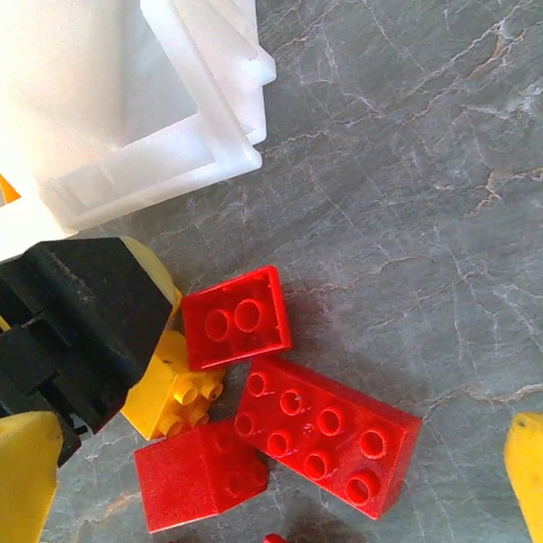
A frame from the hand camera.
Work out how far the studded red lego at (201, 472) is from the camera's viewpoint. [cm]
Maybe 16.4 centimetres.

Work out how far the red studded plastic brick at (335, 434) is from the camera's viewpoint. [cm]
Maybe 14.7 centimetres.

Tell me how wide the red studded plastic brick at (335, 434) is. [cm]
I'd put it at 3.3 centimetres.

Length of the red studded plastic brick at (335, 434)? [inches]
2.5 inches or so.

